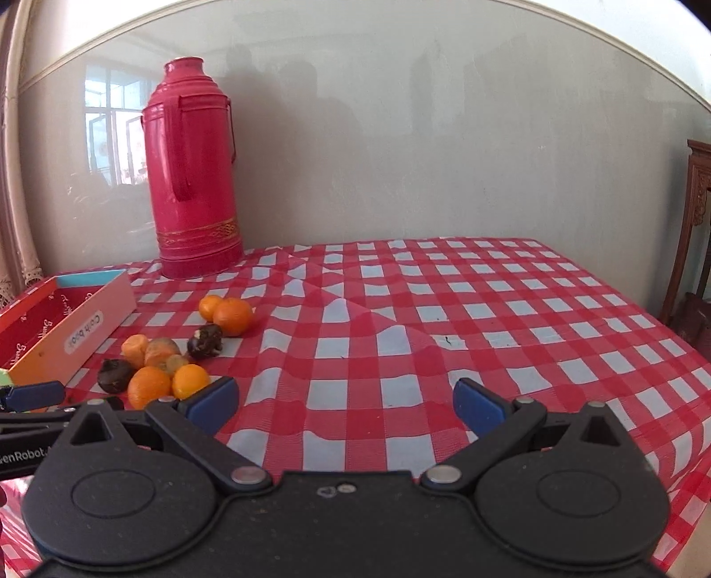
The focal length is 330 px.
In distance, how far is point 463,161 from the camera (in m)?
0.57

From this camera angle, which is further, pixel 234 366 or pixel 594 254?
pixel 594 254

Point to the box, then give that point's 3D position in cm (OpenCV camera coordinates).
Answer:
[89,325], at (-29.0, 2.6, 28.8)

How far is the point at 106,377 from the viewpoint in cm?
23.3

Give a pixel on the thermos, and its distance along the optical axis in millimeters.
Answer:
[193,174], 425 millimeters

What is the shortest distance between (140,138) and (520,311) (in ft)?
2.41

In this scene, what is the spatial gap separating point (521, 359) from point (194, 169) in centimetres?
48.0

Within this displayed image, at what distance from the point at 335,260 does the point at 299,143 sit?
0.24 m

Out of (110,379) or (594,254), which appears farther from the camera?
(594,254)

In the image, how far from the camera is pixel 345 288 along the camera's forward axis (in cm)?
41.9

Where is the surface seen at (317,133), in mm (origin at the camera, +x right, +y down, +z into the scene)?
(-55, -307, 547)

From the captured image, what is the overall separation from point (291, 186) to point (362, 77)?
0.821 ft

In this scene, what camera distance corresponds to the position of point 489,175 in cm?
58.4

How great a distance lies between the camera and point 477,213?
2.021ft

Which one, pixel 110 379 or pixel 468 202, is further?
pixel 468 202

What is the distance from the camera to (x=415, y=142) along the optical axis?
0.56 m

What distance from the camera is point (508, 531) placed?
0.04 metres

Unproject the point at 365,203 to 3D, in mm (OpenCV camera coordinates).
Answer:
(35, -185, 606)

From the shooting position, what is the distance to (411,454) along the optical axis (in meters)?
0.19
